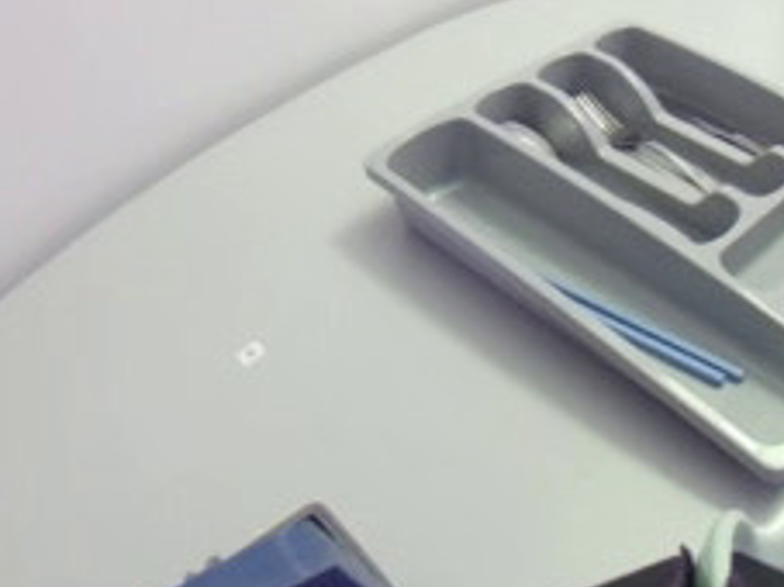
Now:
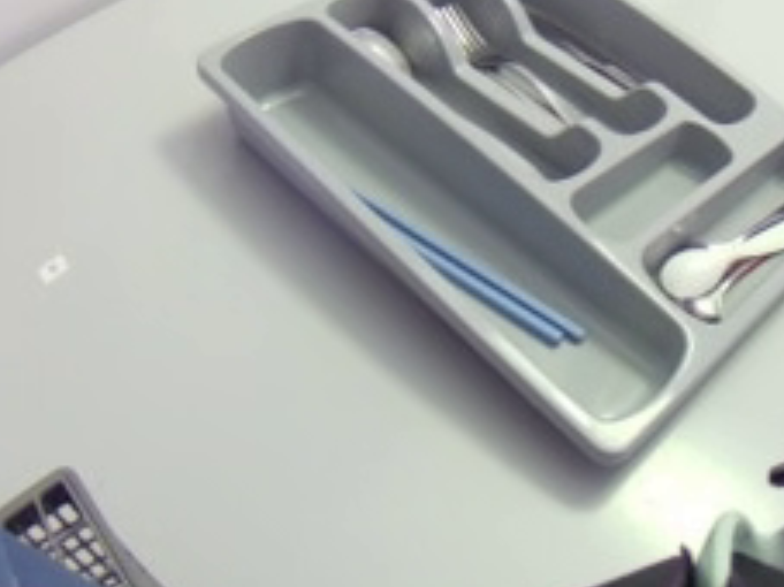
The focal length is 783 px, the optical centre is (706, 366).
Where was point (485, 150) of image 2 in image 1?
[635, 220]
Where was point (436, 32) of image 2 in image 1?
[576, 120]
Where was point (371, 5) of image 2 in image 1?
[513, 100]
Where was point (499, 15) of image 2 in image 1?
[629, 98]
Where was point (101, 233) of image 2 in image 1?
[293, 318]
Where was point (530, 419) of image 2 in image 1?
[702, 450]
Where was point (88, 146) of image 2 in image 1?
[266, 244]
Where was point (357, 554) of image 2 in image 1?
[559, 574]
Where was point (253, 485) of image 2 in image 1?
[461, 523]
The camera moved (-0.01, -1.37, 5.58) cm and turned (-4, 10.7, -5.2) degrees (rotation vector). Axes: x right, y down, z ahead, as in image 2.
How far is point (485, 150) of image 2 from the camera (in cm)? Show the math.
Same point in image 1: (635, 220)
Lens distortion: too large to triangulate
Depth ~ 40.4 cm
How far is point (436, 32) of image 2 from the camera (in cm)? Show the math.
Same point in image 1: (576, 120)
Lens distortion: too large to triangulate
Depth ~ 46.5 cm
